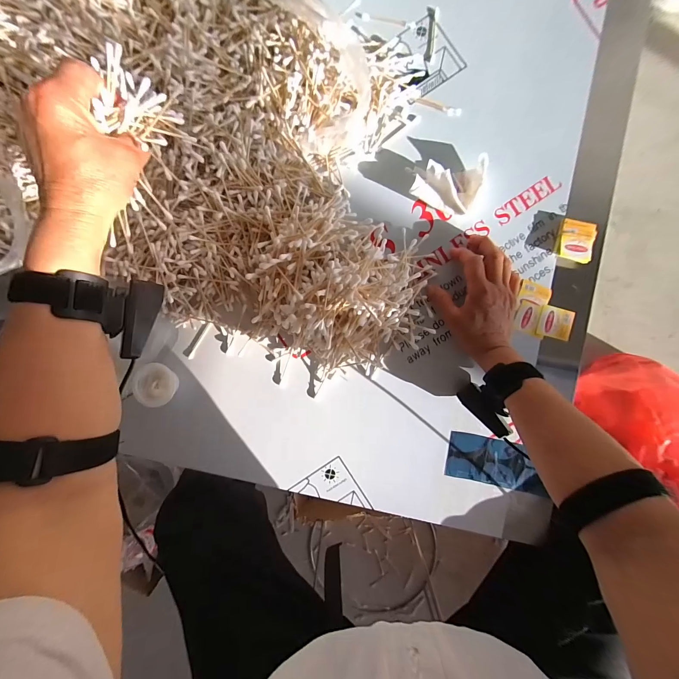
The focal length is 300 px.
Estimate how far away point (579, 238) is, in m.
0.386
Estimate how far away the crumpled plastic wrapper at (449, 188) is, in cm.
39.1
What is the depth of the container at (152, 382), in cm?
40.0
